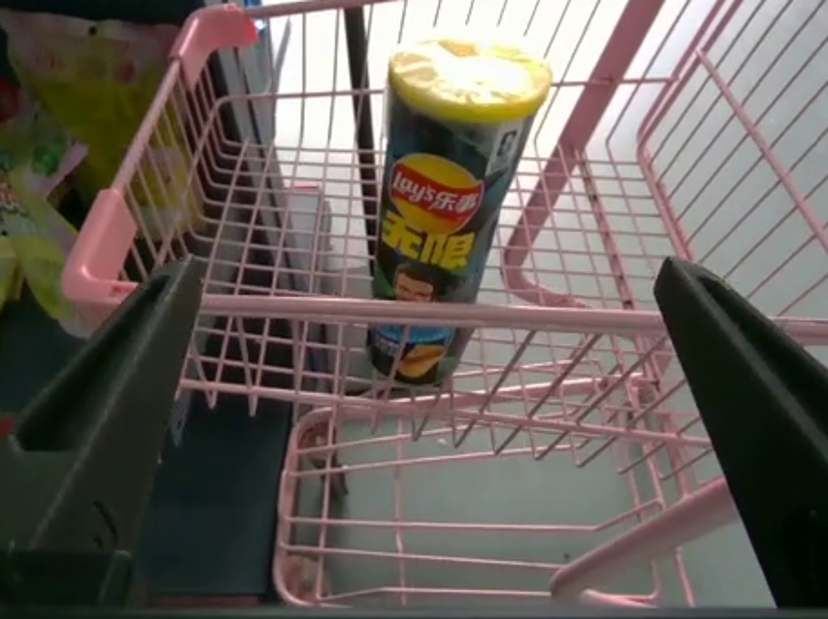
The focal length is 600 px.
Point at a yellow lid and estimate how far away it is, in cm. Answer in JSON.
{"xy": [464, 80], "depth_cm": 23.1}
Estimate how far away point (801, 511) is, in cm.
7.8
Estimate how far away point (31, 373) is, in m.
0.470
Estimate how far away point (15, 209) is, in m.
0.414
